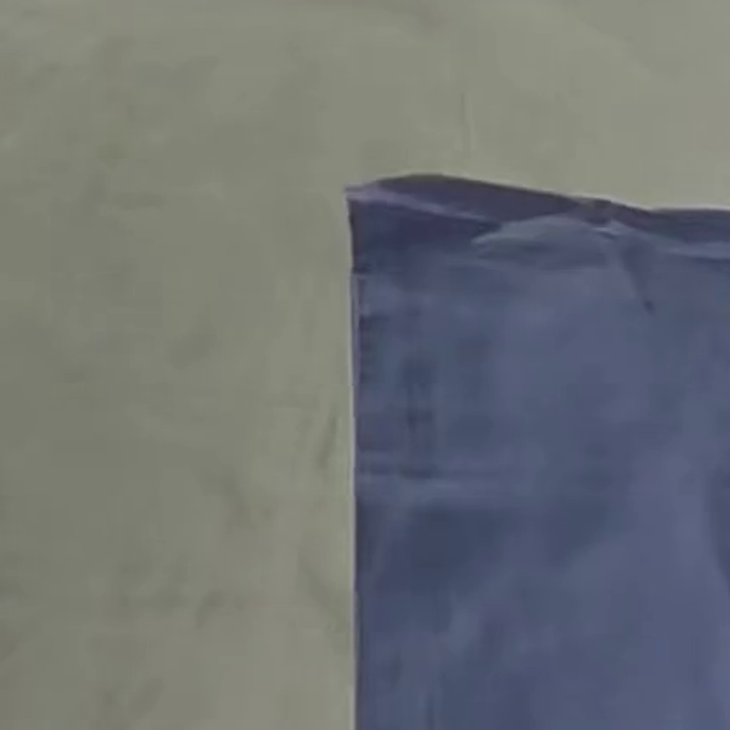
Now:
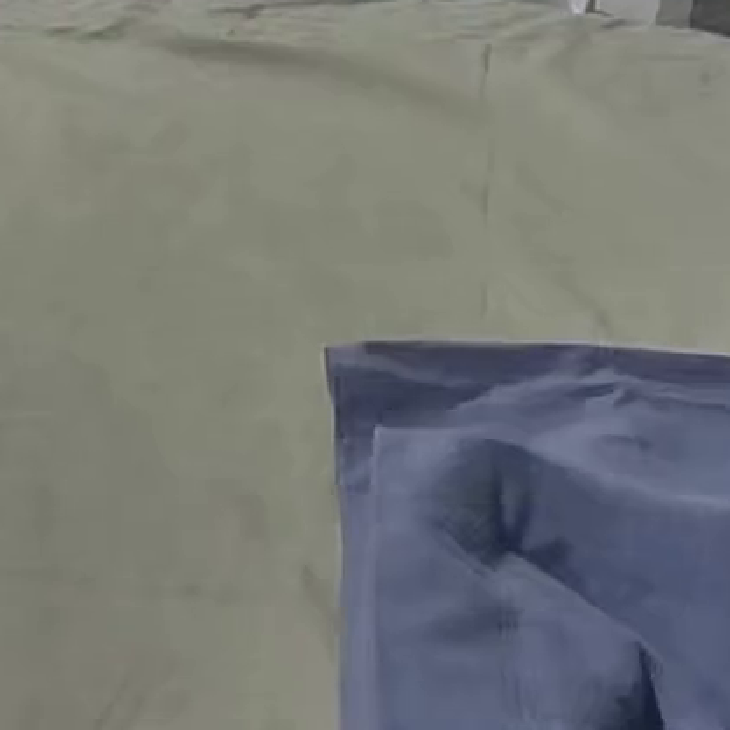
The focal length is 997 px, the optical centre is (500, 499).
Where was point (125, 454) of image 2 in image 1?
[77, 418]
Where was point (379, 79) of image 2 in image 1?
out of view
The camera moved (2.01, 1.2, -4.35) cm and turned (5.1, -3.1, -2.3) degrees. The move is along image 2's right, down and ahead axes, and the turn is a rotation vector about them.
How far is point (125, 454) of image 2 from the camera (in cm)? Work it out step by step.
Match in image 1: (77, 418)
Lens distortion: too large to triangulate
Depth: about 32.9 cm
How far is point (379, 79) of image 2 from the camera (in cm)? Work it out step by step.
Match in image 1: out of view, so can't triangulate
Depth: about 67.6 cm
